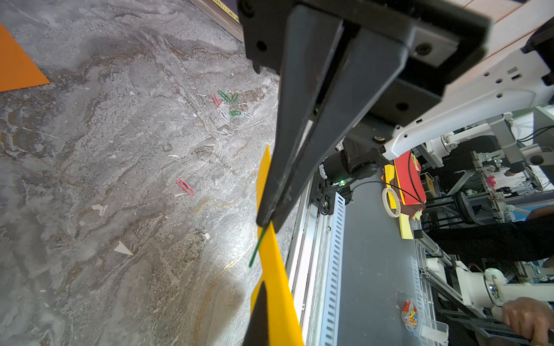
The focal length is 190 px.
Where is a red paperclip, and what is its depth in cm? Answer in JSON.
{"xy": [181, 183], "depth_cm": 27.0}
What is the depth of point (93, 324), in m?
0.183
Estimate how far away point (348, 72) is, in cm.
6.9
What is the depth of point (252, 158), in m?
0.359
